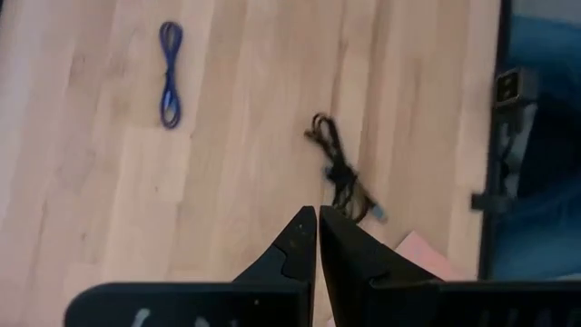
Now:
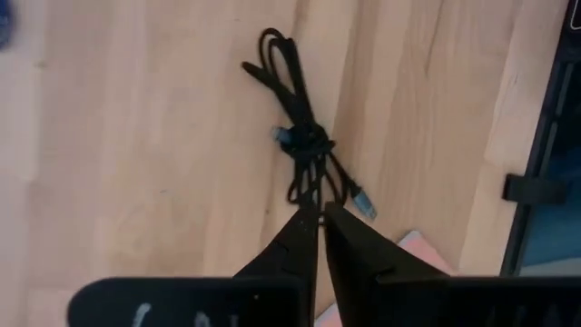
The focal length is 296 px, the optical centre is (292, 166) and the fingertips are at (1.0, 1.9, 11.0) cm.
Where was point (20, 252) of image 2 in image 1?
[170, 244]
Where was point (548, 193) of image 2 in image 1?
[501, 205]
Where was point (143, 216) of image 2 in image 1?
[242, 223]
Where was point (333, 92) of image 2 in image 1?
[356, 143]
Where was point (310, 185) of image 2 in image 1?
[345, 200]
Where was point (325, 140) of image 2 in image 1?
[353, 172]
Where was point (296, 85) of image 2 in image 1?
[335, 143]
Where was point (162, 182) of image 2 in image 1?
[255, 201]
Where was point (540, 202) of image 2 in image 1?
[497, 211]
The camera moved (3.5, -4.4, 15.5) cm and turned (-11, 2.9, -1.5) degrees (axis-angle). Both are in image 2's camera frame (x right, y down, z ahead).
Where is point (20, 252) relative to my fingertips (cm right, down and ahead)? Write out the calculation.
Same point in image 1: (170, 244)
Lens distortion: small
Without the rotation = (170, 244) rotated by (11, -2.9, 1.5) degrees = (155, 183)
Parallax in x = 155 - 20 = 135 px
Pixels from centre = 155 - 292 = -137 px
Depth = (focal length * move right - pixels from centre * move ahead) / parallax = (296 * 3.5 - (-137) * 15.5) / 135 = (1036 - (-2123.5)) / 135 = 3159.5 / 135 = 23.4 cm
Right of the camera: about -21.9 cm
Down from the camera: about 6.9 cm
From the fingertips = (right, down, depth) - fingertips = (-21.9, 6.9, 23.4) - (1.0, 1.9, 11.0) = (-22.9, 5.0, 12.4) cm
Between the fingers? no
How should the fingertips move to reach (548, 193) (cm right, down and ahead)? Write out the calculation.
Same point in image 1: (501, 205)
Lens distortion: small
Without the rotation = (501, 205) rotated by (11, -2.9, 1.5) degrees = (477, 153)
Parallax in x = 477 - 548 = -71 px
Pixels from centre = 477 - 292 = 185 px
Depth = (focal length * move right - pixels from centre * move ahead) / parallax = (296 * 3.5 - 185 * 15.5) / (-71) = (1036 - 2867.5) / (-71) = -1831.5 / (-71) = 25.8 cm
Right of the camera: about 22.7 cm
Down from the camera: about 2.4 cm
From the fingertips = (right, down, depth) - fingertips = (22.7, 2.4, 25.8) - (1.0, 1.9, 11.0) = (21.7, 0.5, 14.8) cm
Between the fingers? no
